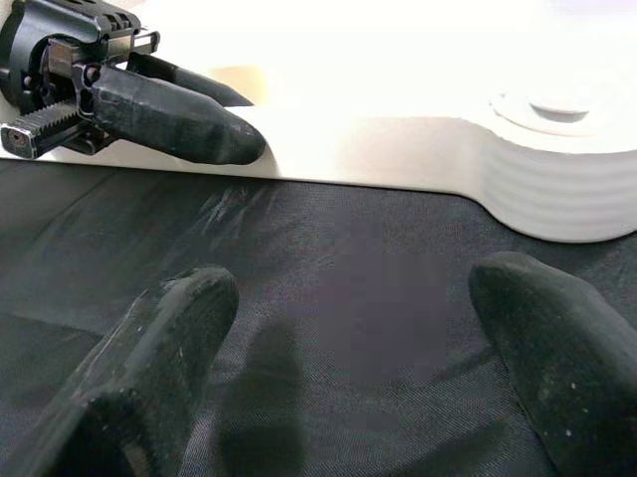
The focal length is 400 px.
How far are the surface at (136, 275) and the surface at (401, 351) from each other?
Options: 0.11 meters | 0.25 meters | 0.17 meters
0.11 meters
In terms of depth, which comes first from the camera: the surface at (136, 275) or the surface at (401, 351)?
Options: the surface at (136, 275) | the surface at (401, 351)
the surface at (401, 351)
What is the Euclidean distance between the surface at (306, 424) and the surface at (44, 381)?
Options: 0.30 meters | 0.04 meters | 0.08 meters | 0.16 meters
0.08 meters
